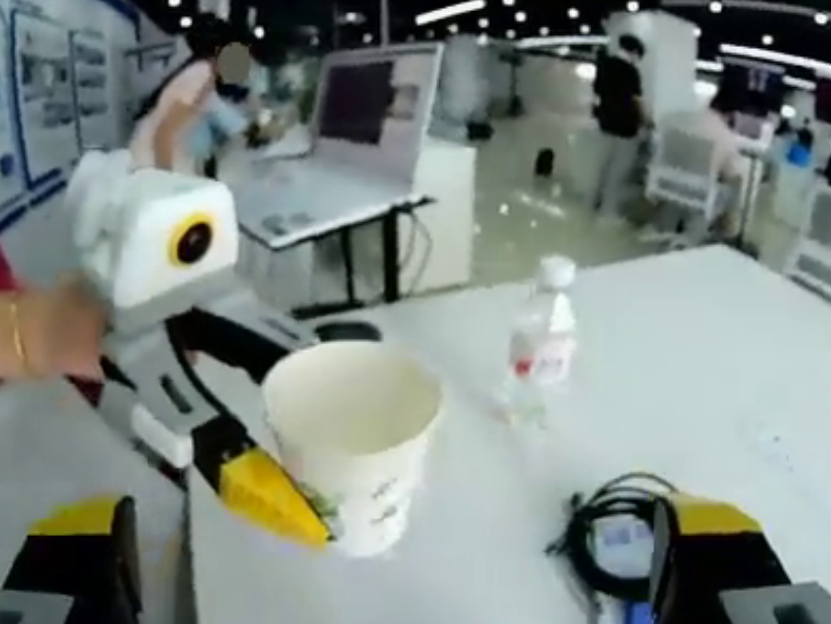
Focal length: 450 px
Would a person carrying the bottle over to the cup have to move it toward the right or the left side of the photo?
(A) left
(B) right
(A)
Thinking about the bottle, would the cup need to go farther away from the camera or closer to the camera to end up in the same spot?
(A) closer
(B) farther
(B)
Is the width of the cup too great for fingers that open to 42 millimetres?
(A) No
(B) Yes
(B)
